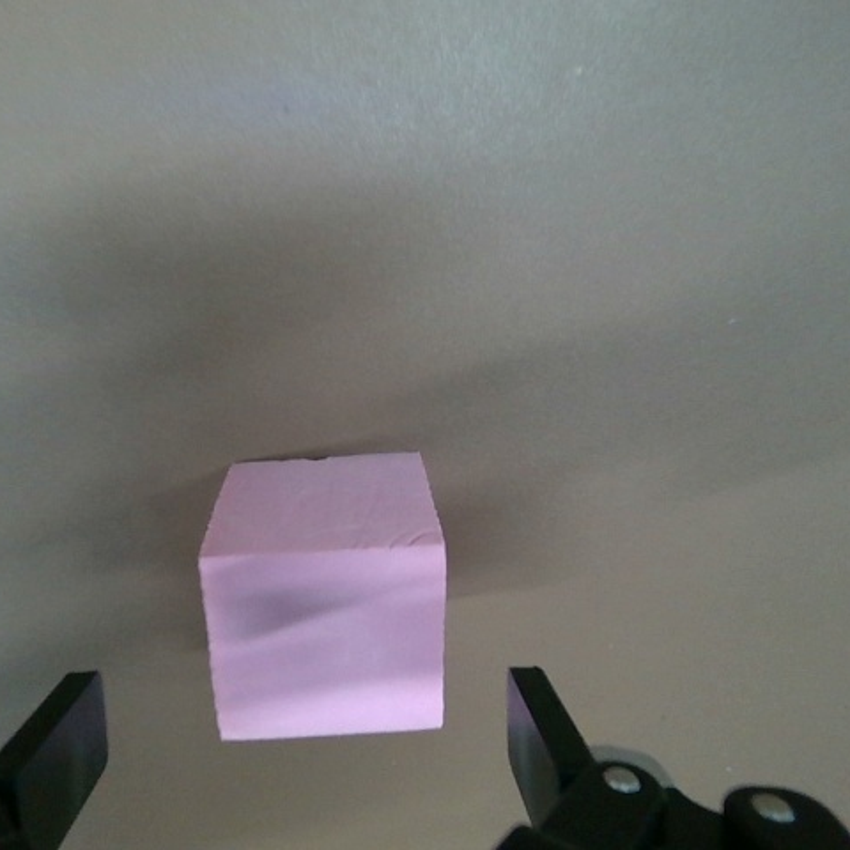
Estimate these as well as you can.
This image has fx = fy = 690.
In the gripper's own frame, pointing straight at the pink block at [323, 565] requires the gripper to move up.
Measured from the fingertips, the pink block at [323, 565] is 1.1 in away.
